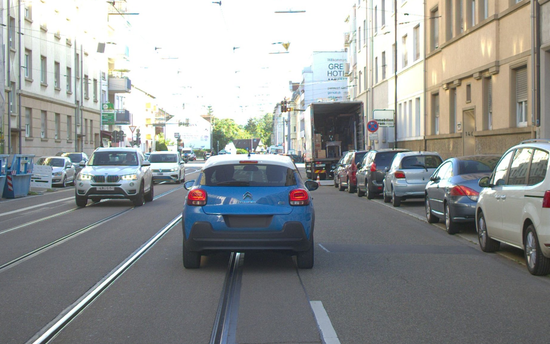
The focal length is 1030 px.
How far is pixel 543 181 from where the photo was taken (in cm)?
1340

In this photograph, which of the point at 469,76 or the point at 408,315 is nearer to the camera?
the point at 408,315

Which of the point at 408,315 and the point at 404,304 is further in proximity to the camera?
the point at 404,304

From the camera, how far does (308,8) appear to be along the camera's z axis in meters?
54.2

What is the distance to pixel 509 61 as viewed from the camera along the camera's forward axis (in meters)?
31.3

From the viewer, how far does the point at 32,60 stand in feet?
182

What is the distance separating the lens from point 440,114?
144ft

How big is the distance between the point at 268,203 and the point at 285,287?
1169 mm

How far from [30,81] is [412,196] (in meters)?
32.1

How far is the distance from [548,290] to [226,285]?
3.78 metres

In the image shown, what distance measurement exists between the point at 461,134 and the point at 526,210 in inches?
1027

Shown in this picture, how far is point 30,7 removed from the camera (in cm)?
5465

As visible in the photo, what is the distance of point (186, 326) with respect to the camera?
908cm

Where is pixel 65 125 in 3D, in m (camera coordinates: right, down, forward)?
(-13.08, -2.90, 64.18)

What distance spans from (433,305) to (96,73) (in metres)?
68.2

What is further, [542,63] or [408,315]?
[542,63]

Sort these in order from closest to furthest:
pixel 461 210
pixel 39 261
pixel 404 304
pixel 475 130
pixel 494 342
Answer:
pixel 494 342 → pixel 404 304 → pixel 39 261 → pixel 461 210 → pixel 475 130

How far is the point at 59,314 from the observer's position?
9.80 meters

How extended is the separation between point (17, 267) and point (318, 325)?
230 inches

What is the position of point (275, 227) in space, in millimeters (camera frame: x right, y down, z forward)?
(4, 665, 12326)

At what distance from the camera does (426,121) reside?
47.8 m

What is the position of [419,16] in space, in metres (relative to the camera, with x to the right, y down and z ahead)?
(6.96, -7.40, 49.30)

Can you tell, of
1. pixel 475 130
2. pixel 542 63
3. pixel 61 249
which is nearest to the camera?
pixel 61 249
